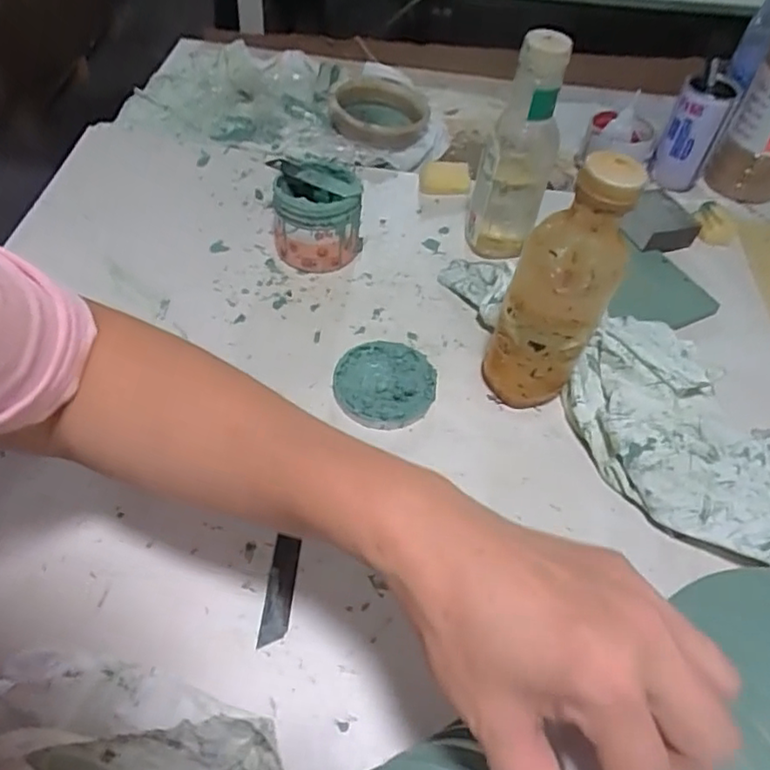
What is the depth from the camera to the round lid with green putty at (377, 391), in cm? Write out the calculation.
Edge pixels: (332, 385), (436, 385)
Physical size across the line of sight ≈ 8.7 cm
Size in the image = 436 − 332 = 104 px
Focal length ≈ 620 px
Depth = focal length × physical size ÷ size in the image = 620 × 8.7 ÷ 104 = 51.9 cm
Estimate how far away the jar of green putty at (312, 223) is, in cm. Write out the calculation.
Edge pixels: (317, 160), (317, 273)
Physical size across the line of sight ≈ 10.9 cm
Size in the image = 273 − 160 = 113 px
Depth = focal length × physical size ÷ size in the image = 620 × 10.9 ÷ 113 = 59.8 cm
